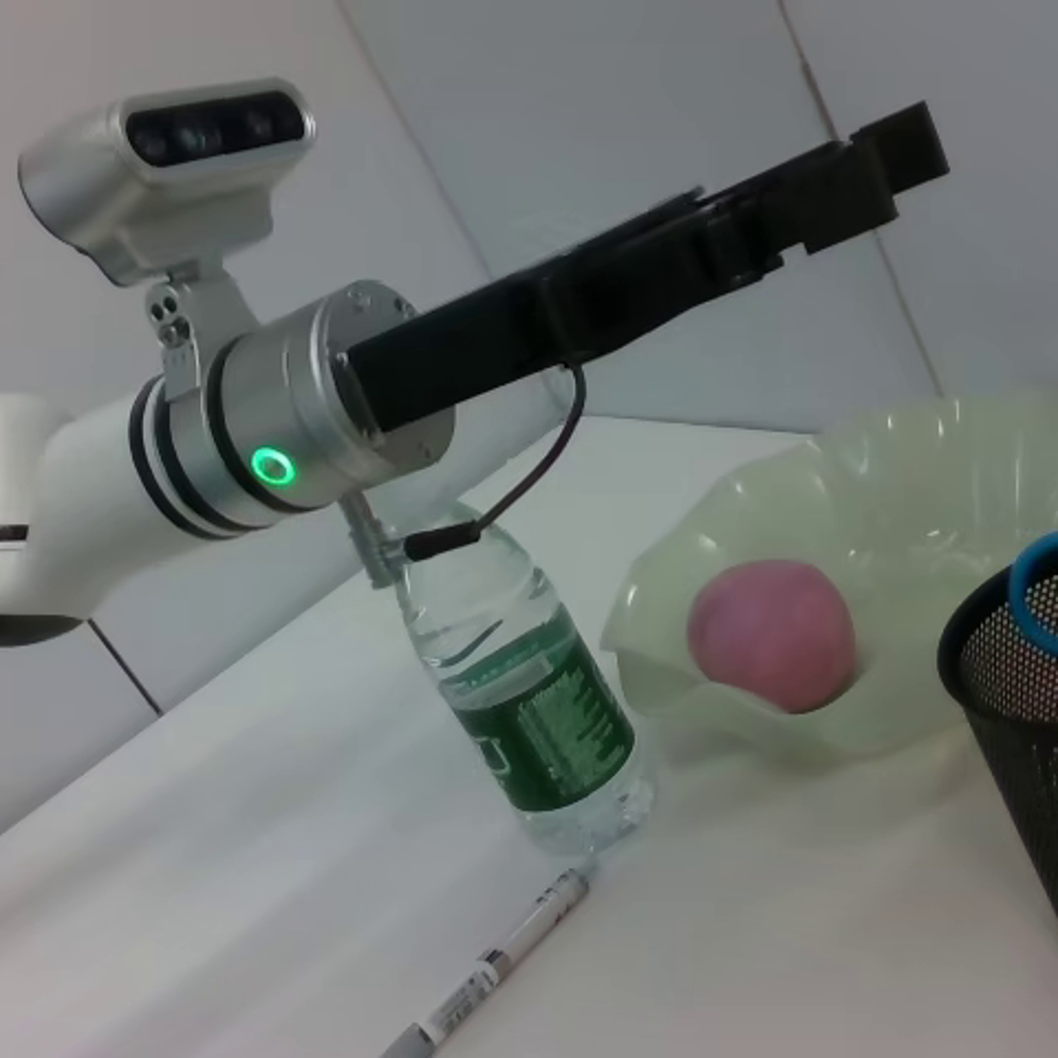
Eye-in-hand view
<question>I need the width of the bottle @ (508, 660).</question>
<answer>It measures about 5.7cm.</answer>
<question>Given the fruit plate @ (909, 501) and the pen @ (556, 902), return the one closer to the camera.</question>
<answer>The pen is nearer.</answer>
